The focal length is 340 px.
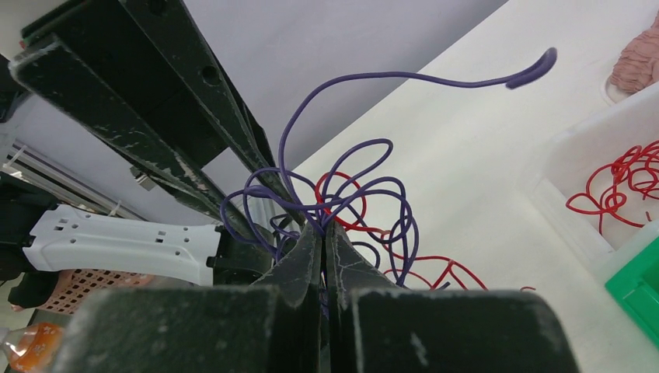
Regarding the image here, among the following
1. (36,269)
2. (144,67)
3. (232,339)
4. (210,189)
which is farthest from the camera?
(36,269)

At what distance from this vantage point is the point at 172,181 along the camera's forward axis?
0.155 metres

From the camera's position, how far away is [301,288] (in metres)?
0.075

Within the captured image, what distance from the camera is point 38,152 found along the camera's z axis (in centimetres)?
58.8

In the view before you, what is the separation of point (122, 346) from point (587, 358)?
1.170ft

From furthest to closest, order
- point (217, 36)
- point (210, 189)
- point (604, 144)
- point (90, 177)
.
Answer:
point (90, 177) > point (217, 36) > point (604, 144) > point (210, 189)

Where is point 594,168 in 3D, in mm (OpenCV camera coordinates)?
(267, -19, 332)

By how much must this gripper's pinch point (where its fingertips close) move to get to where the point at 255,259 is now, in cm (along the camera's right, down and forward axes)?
(-8.5, 6.8, 25.0)

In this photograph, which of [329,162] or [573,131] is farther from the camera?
[329,162]

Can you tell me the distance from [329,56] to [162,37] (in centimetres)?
53.7

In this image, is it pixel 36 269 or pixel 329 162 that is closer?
pixel 36 269

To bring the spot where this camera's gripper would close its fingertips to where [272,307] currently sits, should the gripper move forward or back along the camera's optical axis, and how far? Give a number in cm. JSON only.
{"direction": "back", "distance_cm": 11.5}

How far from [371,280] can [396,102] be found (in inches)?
23.03

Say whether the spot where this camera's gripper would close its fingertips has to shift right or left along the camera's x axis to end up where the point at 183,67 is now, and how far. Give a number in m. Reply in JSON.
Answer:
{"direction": "left", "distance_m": 0.060}

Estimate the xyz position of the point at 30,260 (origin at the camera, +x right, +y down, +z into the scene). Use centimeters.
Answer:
(-31.8, 7.8, 35.7)

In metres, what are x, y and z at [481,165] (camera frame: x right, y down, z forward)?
(0.201, -0.029, 0.439)

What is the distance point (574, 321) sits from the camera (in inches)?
11.42

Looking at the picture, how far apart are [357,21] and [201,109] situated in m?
0.538

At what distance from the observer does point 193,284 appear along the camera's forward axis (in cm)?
43.2

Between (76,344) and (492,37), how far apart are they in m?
0.678

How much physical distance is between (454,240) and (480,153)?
5.19 inches

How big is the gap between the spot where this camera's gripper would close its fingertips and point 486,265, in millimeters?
282

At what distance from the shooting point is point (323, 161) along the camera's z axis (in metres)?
0.655

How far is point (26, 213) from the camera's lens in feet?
1.191

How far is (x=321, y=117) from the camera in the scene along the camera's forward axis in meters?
0.699

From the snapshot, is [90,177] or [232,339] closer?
[232,339]

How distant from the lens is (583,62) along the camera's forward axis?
1.438 feet
